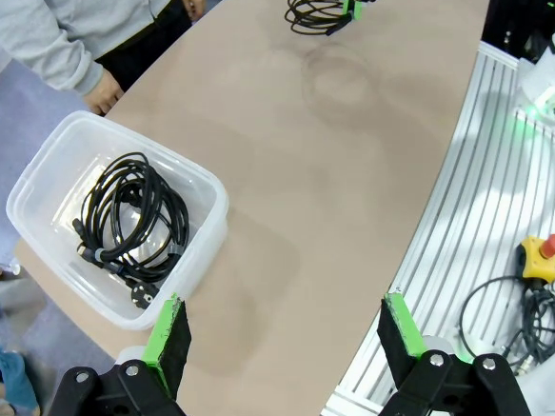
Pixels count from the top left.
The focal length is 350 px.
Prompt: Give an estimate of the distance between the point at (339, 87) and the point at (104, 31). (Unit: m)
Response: 0.527

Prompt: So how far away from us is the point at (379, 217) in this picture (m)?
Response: 0.486

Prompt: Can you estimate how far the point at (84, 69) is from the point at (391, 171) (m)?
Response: 0.643

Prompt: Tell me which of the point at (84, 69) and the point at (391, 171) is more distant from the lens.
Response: point at (84, 69)

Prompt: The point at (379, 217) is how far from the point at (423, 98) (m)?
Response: 0.255

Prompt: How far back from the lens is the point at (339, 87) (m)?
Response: 0.588

